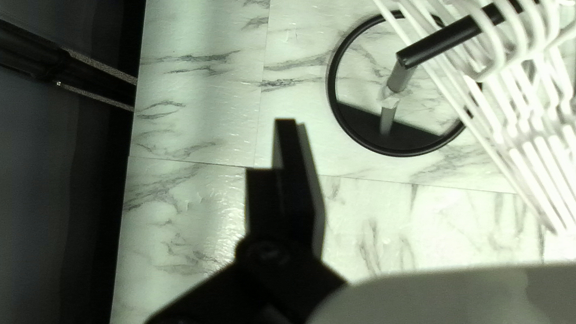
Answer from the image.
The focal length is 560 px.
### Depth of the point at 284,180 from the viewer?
12.2 cm

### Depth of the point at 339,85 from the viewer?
65.6 cm

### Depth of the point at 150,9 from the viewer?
69.5 cm

